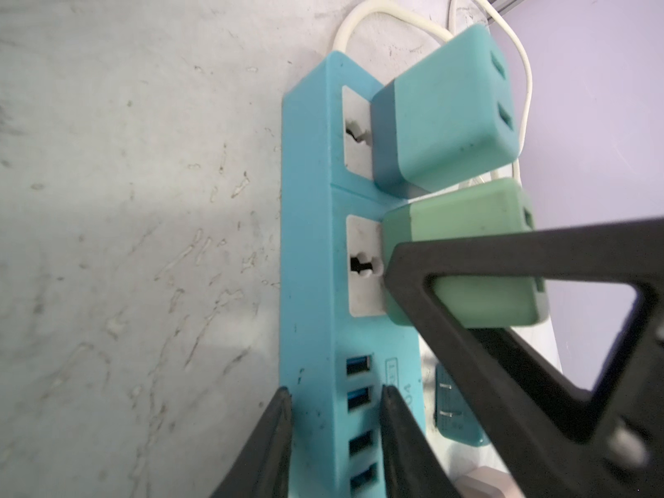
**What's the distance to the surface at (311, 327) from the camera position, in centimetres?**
Looks like 9.6 cm.

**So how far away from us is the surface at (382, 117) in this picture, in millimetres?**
Somewhere near 110 mm.

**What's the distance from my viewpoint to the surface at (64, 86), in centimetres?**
7.8 cm or so.

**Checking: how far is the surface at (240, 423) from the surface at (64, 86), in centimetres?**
~10.7 cm

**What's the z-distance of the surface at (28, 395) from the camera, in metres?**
About 0.066 m from the camera.

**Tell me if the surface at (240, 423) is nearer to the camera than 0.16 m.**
yes

